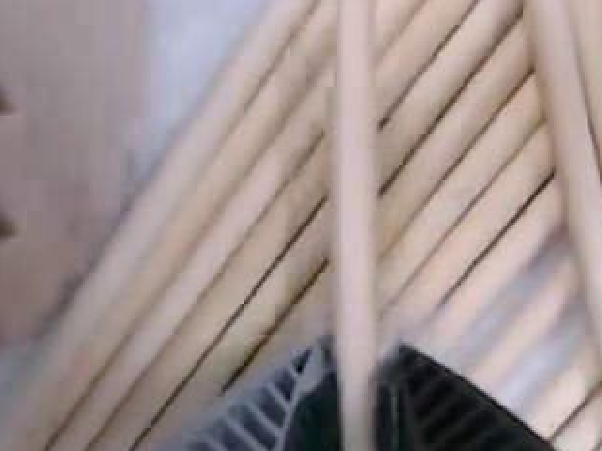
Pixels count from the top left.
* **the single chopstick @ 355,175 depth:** 0.13 metres.
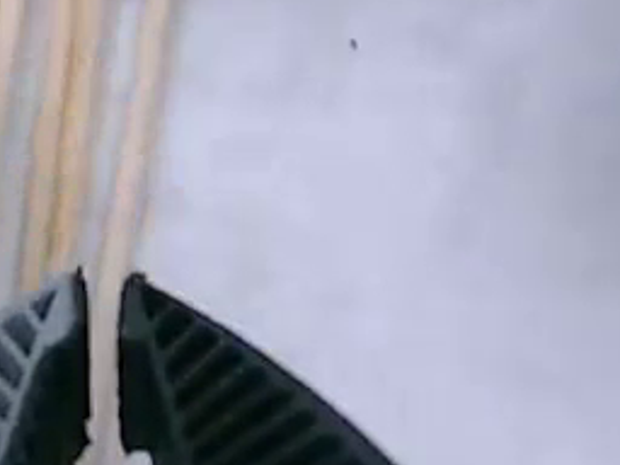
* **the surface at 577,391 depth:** 0.21 metres.
